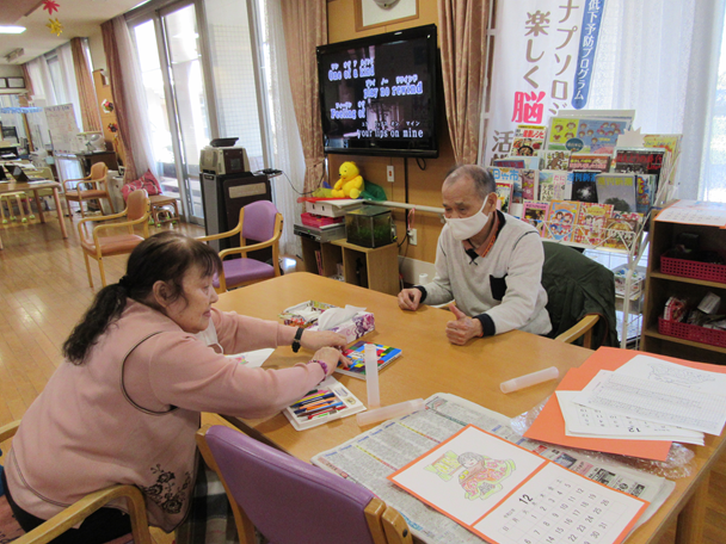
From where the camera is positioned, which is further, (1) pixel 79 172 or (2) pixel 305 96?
(1) pixel 79 172

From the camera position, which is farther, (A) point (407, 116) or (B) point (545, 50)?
(A) point (407, 116)

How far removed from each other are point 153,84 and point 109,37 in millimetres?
1022

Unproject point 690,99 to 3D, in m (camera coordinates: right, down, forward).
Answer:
(1.51, -0.79, 2.28)

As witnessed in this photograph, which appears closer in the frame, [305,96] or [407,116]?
[407,116]

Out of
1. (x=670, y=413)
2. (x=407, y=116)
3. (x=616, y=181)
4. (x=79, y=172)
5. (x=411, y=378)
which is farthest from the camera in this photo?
(x=79, y=172)

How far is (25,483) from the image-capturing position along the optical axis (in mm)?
1116

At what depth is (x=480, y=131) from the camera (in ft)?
10.2

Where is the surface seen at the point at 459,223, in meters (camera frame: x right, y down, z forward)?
(0.34, -0.17, 1.74)

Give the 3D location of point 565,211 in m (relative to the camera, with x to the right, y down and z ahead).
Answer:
(0.99, -0.30, 2.42)

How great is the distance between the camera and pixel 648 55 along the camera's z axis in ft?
7.82

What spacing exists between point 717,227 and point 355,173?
2.66 m

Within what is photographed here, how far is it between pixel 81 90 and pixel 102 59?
41.2 inches

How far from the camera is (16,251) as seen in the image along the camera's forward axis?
615 cm

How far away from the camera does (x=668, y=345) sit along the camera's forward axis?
8.36 feet

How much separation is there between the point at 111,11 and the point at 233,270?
578 centimetres

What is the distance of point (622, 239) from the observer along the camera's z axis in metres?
2.23

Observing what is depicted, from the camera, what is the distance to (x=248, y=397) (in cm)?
110

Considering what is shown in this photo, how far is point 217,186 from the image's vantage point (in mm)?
4210

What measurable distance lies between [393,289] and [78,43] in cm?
818

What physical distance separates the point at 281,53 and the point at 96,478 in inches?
166

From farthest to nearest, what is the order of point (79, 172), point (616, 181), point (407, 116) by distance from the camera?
point (79, 172), point (407, 116), point (616, 181)

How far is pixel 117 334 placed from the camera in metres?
1.09
